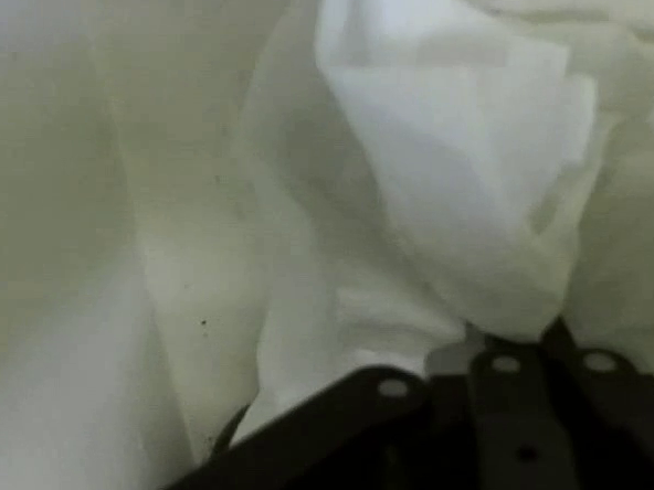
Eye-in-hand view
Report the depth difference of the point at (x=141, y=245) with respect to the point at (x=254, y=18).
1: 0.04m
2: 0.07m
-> 1
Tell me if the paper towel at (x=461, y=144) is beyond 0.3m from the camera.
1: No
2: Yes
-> 1
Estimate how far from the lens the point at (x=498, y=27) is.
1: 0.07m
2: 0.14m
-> 2
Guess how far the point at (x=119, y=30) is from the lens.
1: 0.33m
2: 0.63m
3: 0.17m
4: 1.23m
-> 3
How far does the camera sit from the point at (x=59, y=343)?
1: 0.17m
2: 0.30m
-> 1
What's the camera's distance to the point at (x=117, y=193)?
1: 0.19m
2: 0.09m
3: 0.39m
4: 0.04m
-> 1
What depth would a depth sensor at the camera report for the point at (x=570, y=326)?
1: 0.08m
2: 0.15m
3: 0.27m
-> 2
